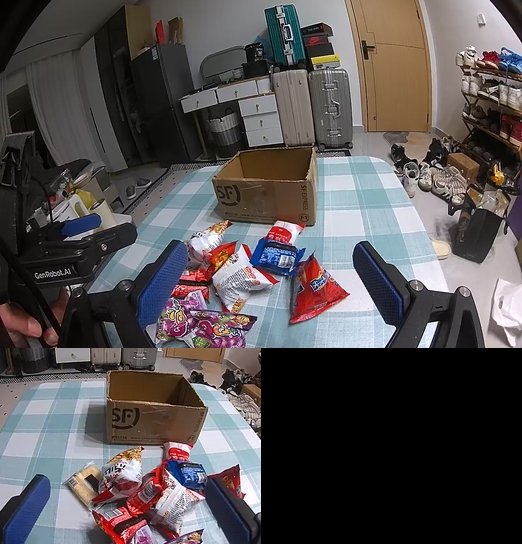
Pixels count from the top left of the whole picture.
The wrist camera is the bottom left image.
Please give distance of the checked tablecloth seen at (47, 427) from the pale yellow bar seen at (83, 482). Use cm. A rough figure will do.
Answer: 20 cm
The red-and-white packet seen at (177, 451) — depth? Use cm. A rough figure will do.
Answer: 36 cm
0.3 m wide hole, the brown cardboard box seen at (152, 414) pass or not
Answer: yep
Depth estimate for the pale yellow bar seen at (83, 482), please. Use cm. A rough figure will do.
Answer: 30 cm
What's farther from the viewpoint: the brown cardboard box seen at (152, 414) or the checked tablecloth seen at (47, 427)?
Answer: the checked tablecloth
